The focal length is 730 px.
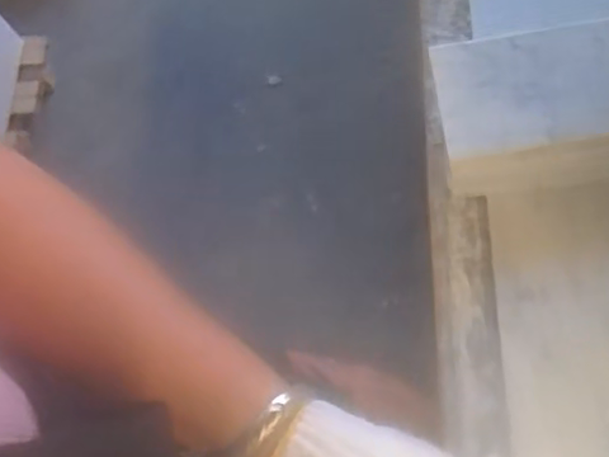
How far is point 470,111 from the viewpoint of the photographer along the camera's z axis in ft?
1.319

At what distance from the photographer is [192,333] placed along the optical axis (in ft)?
1.182

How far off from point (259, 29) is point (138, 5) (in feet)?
0.843

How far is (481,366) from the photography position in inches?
16.14

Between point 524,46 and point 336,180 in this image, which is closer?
point 524,46

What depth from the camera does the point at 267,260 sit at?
1.342m

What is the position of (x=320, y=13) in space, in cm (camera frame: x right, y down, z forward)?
(3.6, -45.4, 153.2)

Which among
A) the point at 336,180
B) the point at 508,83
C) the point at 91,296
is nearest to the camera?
the point at 91,296

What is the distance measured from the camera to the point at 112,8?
1572mm

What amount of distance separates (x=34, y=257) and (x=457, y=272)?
222 mm

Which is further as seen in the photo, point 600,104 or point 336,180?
point 336,180

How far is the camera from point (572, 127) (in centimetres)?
38.1

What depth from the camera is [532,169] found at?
39.8 cm

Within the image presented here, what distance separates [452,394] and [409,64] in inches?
42.81

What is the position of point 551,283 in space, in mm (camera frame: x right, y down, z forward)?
(140, 32, 404)

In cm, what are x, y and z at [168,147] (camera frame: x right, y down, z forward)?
(-24.8, -15.5, 143.7)

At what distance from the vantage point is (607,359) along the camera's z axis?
1.258 feet

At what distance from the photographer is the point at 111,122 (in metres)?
1.462

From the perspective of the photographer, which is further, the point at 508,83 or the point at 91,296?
the point at 508,83

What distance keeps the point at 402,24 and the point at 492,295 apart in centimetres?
111.8

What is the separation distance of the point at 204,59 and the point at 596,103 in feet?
4.048

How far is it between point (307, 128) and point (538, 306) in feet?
3.437

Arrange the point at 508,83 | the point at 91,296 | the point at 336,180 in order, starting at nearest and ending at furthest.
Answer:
the point at 91,296 < the point at 508,83 < the point at 336,180
